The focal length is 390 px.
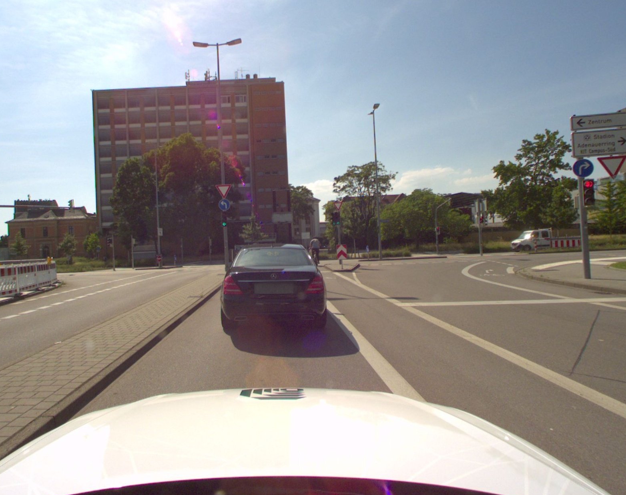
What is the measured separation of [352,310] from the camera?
881 cm

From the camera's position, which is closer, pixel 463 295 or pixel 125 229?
pixel 463 295

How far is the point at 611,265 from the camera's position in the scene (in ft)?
54.6

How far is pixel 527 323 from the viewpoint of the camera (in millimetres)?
7448

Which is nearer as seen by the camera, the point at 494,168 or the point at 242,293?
the point at 242,293

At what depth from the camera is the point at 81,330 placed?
615 cm

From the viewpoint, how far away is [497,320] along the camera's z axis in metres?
7.78

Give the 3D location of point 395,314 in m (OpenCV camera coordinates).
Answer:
(1.65, 1.37, 8.41)

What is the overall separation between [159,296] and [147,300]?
735 millimetres

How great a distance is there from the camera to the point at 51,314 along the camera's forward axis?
871 cm

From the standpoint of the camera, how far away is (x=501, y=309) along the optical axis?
8.92m

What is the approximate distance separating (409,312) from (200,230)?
5115 cm

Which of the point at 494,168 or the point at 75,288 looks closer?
the point at 75,288

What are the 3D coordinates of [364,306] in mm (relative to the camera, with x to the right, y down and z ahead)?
(1127, 1353, 9312)

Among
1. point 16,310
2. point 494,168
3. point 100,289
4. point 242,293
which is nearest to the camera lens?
point 242,293

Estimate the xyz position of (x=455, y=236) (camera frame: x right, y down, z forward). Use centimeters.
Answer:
(2170, -174, 6390)

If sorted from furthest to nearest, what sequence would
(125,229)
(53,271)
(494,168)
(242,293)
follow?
(494,168), (125,229), (53,271), (242,293)

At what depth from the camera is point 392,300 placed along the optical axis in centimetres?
1035

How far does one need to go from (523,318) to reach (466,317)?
102 cm

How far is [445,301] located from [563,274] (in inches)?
292

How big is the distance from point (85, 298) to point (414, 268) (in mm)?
15640

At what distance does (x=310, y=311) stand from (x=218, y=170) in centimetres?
5529

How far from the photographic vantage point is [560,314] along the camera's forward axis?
839 cm
